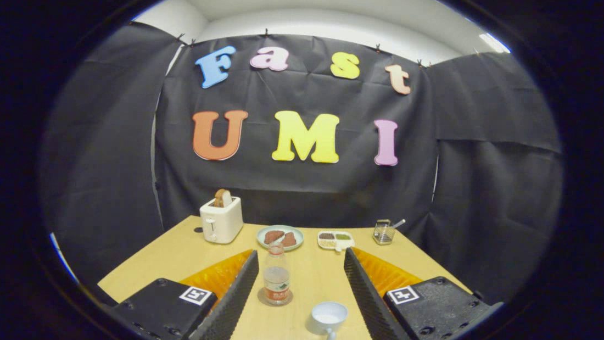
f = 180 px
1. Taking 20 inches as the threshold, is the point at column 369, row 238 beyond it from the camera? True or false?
true
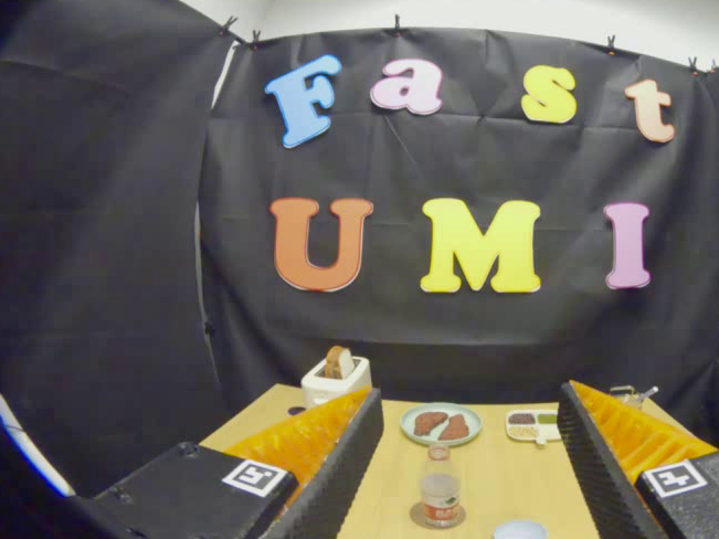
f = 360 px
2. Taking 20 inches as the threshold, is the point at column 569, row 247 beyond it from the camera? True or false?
true
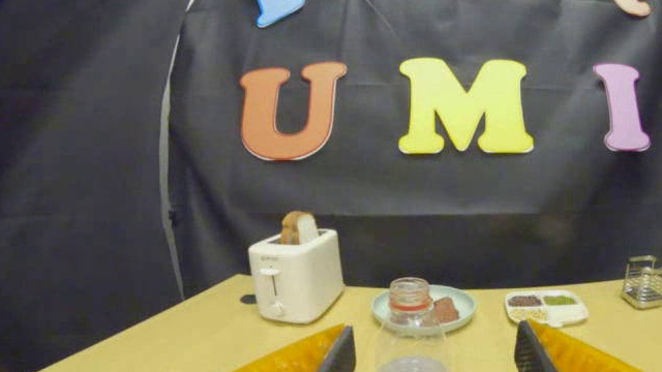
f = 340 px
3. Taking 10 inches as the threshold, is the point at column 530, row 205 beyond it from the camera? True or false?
true
